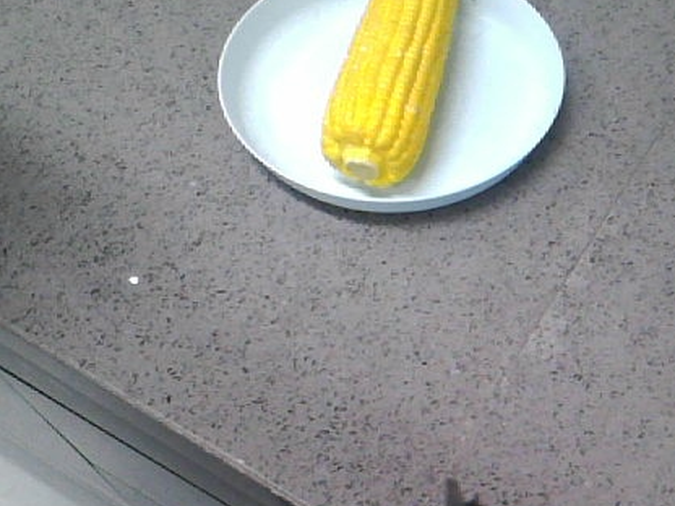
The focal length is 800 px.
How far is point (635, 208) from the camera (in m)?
0.411
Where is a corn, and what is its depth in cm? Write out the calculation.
Position in the image: (391, 78)
Opposite edges: (343, 65), (439, 90)
Span in the image = √((439 - 343)² + (90 - 65)²) = 99 px
Physical span ≈ 4.9 cm
Depth = focal length × physical span / span in the image = 800 × 4.9 / 99 = 39.6 cm
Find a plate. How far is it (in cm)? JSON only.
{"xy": [283, 55], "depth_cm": 45.6}
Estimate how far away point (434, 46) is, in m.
0.409
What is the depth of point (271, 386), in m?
0.357
